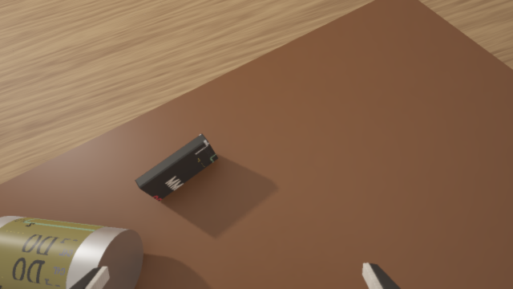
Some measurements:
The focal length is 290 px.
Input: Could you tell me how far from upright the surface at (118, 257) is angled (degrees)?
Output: 0
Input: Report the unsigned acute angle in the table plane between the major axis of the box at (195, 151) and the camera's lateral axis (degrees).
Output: 37
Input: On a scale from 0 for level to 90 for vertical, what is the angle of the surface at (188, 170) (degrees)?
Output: 90
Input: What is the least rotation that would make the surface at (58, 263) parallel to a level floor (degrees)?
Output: 2
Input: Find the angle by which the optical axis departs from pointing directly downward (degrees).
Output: 28
